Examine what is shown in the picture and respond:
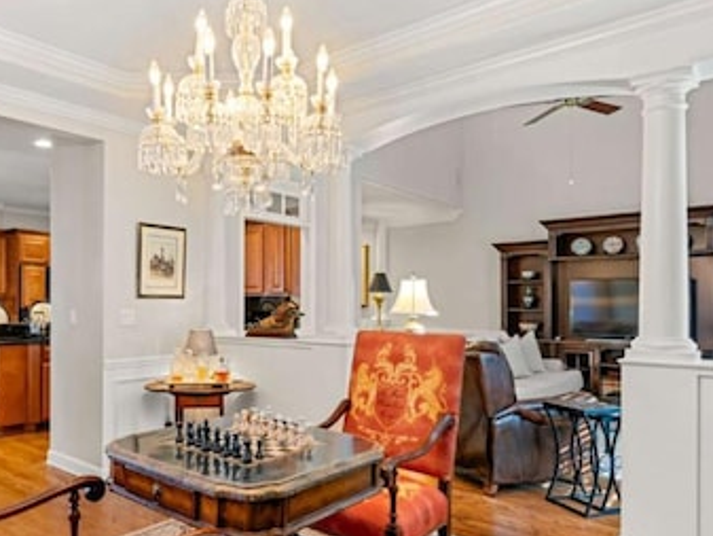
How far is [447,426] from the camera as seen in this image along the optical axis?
259cm

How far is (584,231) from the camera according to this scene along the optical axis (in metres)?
8.58

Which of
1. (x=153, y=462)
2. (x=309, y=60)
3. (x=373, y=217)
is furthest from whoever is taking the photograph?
(x=373, y=217)

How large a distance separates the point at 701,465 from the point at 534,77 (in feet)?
6.47

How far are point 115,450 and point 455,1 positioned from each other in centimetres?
255

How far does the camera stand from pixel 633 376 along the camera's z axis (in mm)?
3127

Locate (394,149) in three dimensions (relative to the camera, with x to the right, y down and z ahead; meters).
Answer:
(0.41, -1.45, 7.92)

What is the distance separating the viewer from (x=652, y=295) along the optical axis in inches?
124

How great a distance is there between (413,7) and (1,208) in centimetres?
731

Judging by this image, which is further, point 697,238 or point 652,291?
point 697,238

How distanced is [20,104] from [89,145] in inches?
24.5

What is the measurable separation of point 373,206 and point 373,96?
484 cm

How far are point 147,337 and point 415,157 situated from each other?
5.14m

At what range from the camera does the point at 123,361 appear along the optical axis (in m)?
3.98

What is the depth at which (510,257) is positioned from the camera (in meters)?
9.19

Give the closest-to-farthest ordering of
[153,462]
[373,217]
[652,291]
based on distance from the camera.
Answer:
1. [153,462]
2. [652,291]
3. [373,217]

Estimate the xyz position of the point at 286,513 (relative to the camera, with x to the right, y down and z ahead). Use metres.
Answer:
(-0.21, 0.71, 1.73)

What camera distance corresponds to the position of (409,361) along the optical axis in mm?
2845

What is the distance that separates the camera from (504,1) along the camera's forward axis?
10.3 ft

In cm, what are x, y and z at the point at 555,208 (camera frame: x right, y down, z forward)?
(259, -78, 906)

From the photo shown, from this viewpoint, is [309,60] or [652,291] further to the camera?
[309,60]

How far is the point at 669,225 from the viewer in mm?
3149

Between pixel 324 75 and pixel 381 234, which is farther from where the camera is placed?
pixel 381 234
